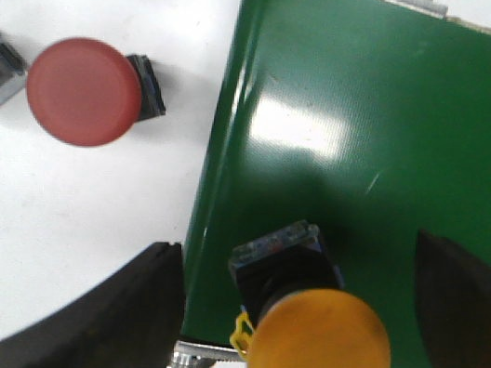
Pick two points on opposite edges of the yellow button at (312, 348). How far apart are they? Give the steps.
Real size ≈ 3.4 cm
Edge pixels: (249, 348), (389, 348)
Apparent size = 389 - 249 = 140 px
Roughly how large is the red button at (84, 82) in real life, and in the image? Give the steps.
Real size ≈ 3.8 cm
Edge pixels: (84, 38), (84, 145)
Apparent size = 145 - 38 = 107 px
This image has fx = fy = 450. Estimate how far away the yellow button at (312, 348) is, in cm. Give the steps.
Distance = focal length · real size / apparent size = 450 · 3.4 / 140 = 10.9 cm
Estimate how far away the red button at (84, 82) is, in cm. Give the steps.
Distance = focal length · real size / apparent size = 450 · 3.8 / 107 = 16.0 cm
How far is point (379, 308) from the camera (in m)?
0.20
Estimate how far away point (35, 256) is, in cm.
24.1
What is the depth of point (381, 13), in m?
0.18
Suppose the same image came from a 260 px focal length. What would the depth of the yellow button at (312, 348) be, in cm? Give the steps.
Distance = focal length · real size / apparent size = 260 · 3.4 / 140 = 6.3 cm
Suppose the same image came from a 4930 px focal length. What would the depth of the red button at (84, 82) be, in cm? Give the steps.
Distance = focal length · real size / apparent size = 4930 · 3.8 / 107 = 175.1 cm
